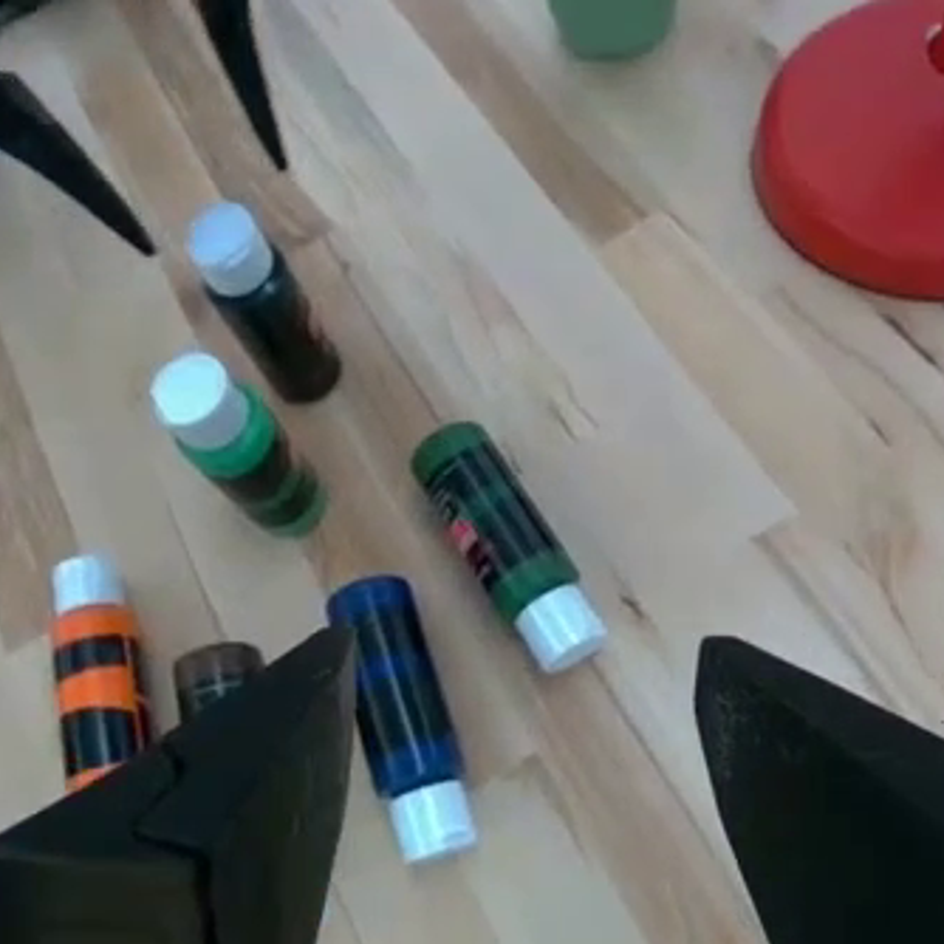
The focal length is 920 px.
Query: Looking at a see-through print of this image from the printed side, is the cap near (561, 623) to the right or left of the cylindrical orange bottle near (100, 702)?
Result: Right.
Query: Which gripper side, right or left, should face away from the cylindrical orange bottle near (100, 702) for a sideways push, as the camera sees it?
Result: Right.
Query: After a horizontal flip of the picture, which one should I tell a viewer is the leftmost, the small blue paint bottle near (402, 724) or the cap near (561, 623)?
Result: The cap.
